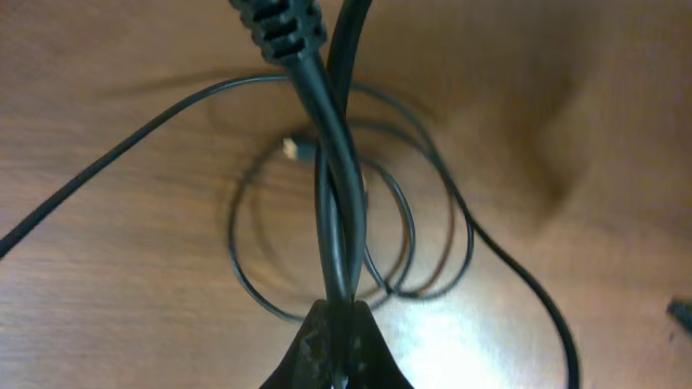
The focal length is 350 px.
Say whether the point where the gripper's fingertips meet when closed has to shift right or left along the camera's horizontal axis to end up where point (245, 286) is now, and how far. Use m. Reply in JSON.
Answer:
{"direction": "left", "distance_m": 0.081}

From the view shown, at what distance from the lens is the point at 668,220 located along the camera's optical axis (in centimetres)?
42.4

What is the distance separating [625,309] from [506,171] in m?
0.241

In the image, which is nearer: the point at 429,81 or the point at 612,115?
the point at 429,81

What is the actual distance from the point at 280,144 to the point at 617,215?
38.8 centimetres

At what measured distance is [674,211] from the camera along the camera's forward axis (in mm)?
426

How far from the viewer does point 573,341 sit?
39.1cm

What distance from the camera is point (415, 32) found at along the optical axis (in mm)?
316

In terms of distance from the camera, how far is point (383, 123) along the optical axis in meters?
0.312

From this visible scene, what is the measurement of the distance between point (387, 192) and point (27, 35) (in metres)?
0.286

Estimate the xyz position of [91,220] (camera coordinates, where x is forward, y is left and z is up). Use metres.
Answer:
(0.252, 0.185, -0.019)

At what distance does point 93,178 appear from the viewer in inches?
9.88

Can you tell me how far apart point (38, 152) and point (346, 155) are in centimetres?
26.9

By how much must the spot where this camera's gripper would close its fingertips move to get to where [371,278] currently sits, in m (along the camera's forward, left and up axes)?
(0.221, -0.023, -0.041)

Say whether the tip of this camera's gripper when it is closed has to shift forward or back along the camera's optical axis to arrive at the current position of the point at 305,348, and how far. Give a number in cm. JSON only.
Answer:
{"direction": "back", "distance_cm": 2.8}

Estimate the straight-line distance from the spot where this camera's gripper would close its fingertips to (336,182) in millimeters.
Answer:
39

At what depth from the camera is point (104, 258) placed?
0.256 meters

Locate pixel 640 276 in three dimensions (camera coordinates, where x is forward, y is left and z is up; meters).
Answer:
(0.415, -0.352, -0.097)

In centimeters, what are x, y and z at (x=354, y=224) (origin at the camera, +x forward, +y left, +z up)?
(8.6, -0.2, -0.7)

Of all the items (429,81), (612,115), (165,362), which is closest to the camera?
(165,362)

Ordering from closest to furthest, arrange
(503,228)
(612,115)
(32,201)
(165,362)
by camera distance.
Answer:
(32,201)
(165,362)
(503,228)
(612,115)

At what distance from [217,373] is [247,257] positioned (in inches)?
3.83

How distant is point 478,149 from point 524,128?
61 mm

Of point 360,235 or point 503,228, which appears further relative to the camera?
point 503,228

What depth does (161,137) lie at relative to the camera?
262mm

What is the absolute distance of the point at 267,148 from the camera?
0.284 m
